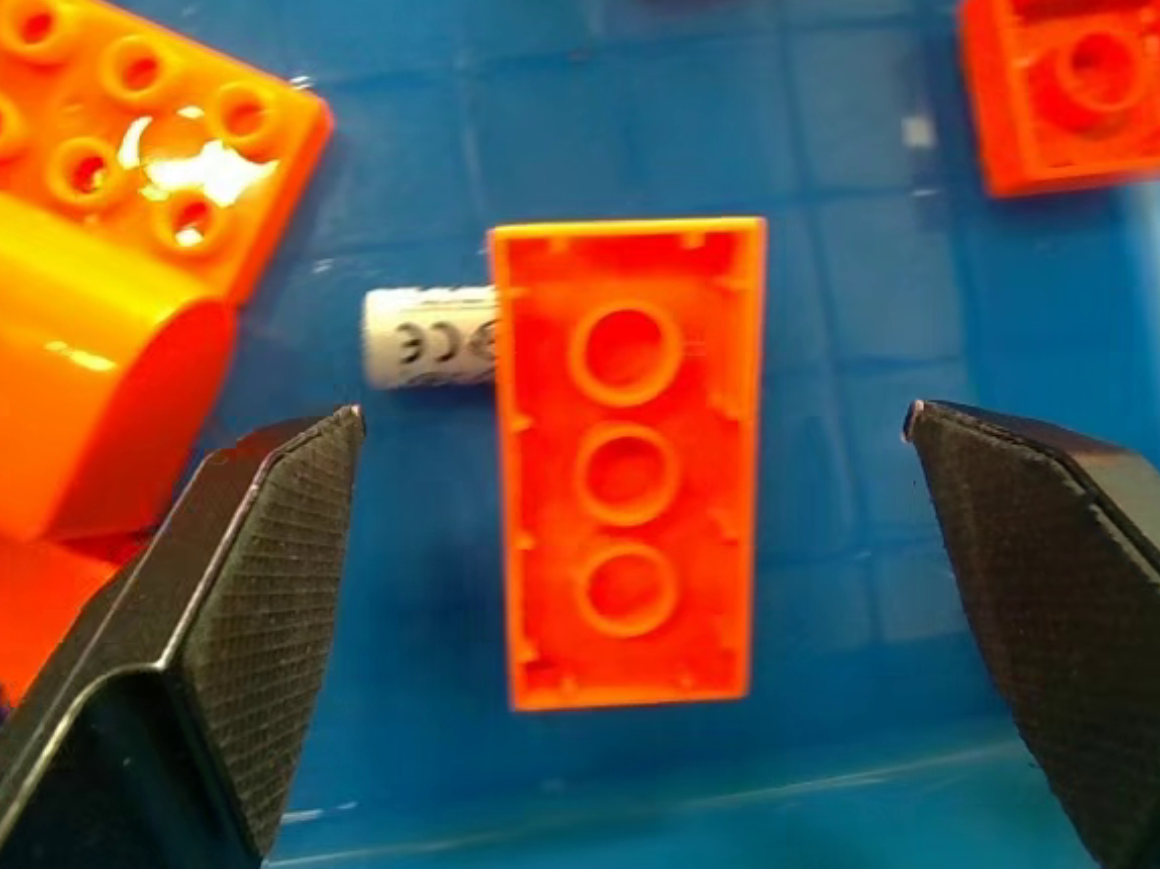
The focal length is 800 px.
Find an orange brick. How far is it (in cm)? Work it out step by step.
Pixel: (629, 334)
Edge pixels: (627, 222), (641, 703)
Size in pixels = sqrt((641 - 627)**2 + (703 - 222)**2) = 481 px
Actual size ~ 5.9 cm
Depth = focal length * actual size / size in pixels = 800 * 5.9 / 481 = 9.8 cm
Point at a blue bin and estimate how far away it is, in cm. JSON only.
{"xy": [781, 81], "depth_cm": 13.0}
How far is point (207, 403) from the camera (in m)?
0.115
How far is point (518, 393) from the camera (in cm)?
10.0
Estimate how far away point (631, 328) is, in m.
0.099
